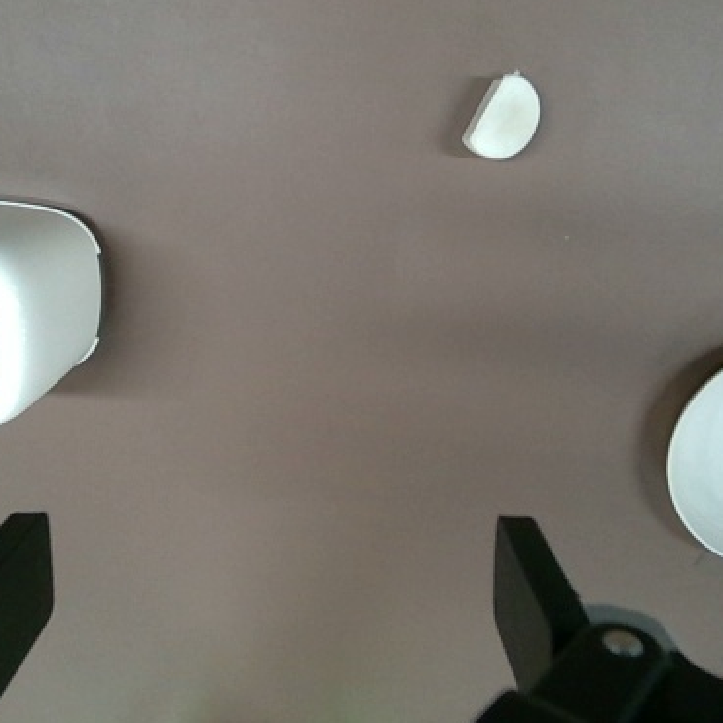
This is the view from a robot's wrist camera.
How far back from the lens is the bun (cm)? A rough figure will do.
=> 55 cm
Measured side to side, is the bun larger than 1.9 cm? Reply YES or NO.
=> YES
